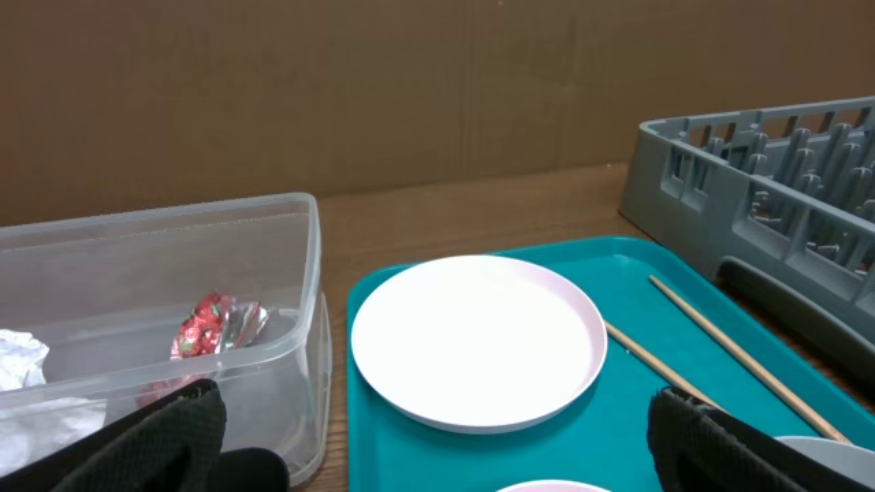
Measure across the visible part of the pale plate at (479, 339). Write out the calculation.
Actual size ≈ 17.9 cm
Opposite edges: (352, 344), (606, 344)
Size in the image = 606 - 352 = 254 px
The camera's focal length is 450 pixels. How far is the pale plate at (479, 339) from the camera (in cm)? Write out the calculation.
Depth = focal length × actual size / size in the image = 450 × 17.9 / 254 = 31.7 cm
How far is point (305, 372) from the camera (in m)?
0.218
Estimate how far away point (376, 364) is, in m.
0.310
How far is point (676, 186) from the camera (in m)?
0.438
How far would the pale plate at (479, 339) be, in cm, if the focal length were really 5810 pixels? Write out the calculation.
Depth = focal length × actual size / size in the image = 5810 × 17.9 / 254 = 409.4 cm
